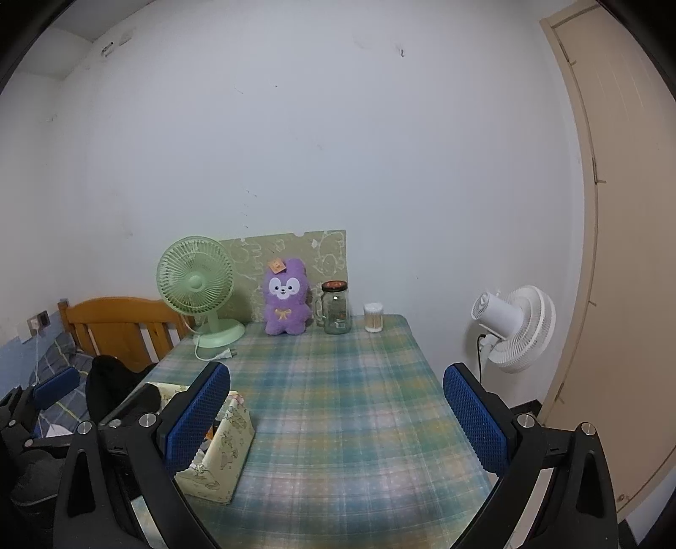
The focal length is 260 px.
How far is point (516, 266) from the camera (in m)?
0.80
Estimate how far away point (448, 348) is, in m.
0.89
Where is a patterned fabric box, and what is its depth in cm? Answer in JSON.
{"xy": [228, 444], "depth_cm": 28.4}
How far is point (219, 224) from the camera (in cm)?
74.7
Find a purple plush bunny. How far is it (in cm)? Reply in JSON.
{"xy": [287, 304], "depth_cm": 72.5}
